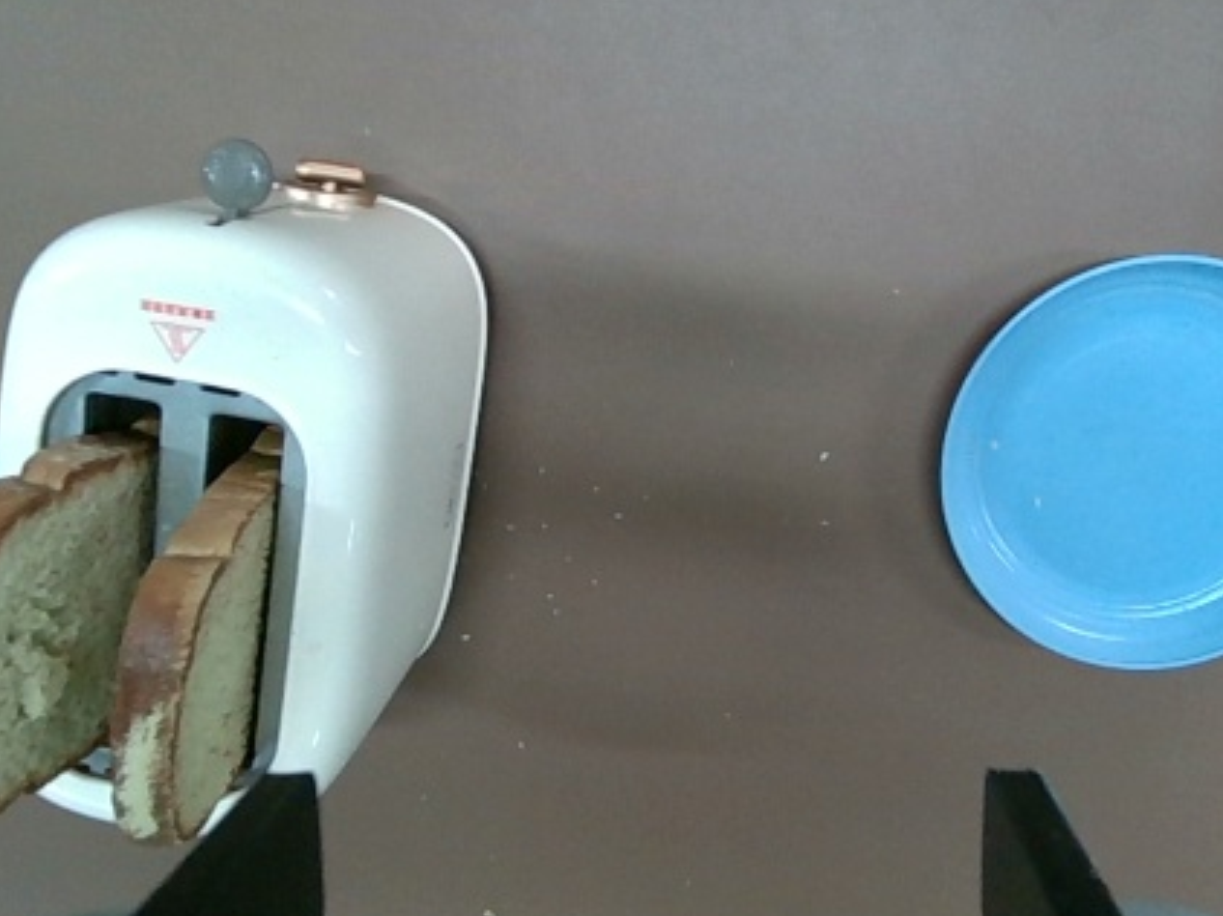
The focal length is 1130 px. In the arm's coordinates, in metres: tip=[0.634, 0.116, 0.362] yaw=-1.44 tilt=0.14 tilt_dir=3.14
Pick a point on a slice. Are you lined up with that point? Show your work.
Slice: pixel (27, 581)
Where the gripper would land: (720, 321)
Offset right in the image ~ -0.200 m
Offset up in the image ~ -0.033 m
Image right, in the arm's axes = (cos(yaw), sin(yaw)) = (cos(-1.44), sin(-1.44)) = (0.130, -0.991)
Image up, in the arm's axes = (-sin(yaw), cos(yaw)) = (0.991, 0.130)
Move = offset right * image right + offset up * image up = -0.200 * (0.130, -0.991) + (-0.033) * (0.991, 0.130) = (-0.059, 0.194) m
New position = tip + move = (0.634, 0.116) + (-0.059, 0.194) = (0.575, 0.310) m
Distance to move = sqrt((-0.059)**2 + 0.194**2) = 0.203 m
Lined up (within 0.02 m)? 0.203 >= 0.02, so no
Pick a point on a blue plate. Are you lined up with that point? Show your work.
Blue plate: pixel (1160, 442)
Where the gripper would land: (720, 321)
Offset right in the image ~ 0.207 m
Offset up in the image ~ -0.060 m
Image right, in the arm's axes = (cos(yaw), sin(yaw)) = (cos(-1.44), sin(-1.44)) = (0.130, -0.991)
Image up, in the arm's axes = (-sin(yaw), cos(yaw)) = (0.991, 0.130)
Move = offset right * image right + offset up * image up = 0.207 * (0.130, -0.991) + (-0.060) * (0.991, 0.130) = (-0.033, -0.213) m
New position = tip + move = (0.634, 0.116) + (-0.033, -0.213) = (0.601, -0.097) m
Distance to move = sqrt((-0.033)**2 + (-0.213)**2) = 0.216 m
Lined up (within 0.02 m)? 0.216 >= 0.02, so no
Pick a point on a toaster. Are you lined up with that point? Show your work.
Toaster: pixel (302, 305)
Where the gripper would land: (720, 321)
Offset right in the image ~ -0.129 m
Offset up in the image ~ 0.039 m
Image right, in the arm's axes = (cos(yaw), sin(yaw)) = (cos(-1.44), sin(-1.44)) = (0.130, -0.991)
Image up, in the arm's axes = (-sin(yaw), cos(yaw)) = (0.991, 0.130)
Move = offset right * image right + offset up * image up = -0.129 * (0.130, -0.991) + 0.039 * (0.991, 0.130) = (0.022, 0.133) m
New position = tip + move = (0.634, 0.116) + (0.022, 0.133) = (0.656, 0.249) m
Distance to move = sqrt(0.022**2 + 0.133**2) = 0.135 m
Lined up (within 0.02 m)? 0.135 >= 0.02, so no
